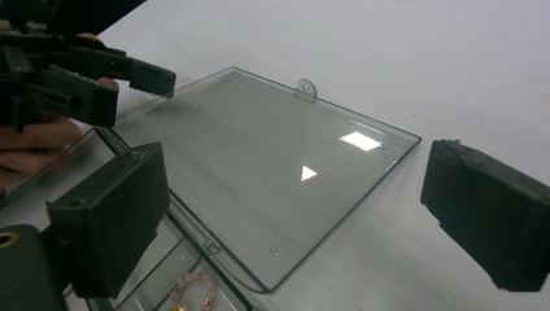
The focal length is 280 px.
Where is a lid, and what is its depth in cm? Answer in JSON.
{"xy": [279, 158], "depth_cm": 19.2}
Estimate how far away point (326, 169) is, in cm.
17.6
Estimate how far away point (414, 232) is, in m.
0.139
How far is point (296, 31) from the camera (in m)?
0.280
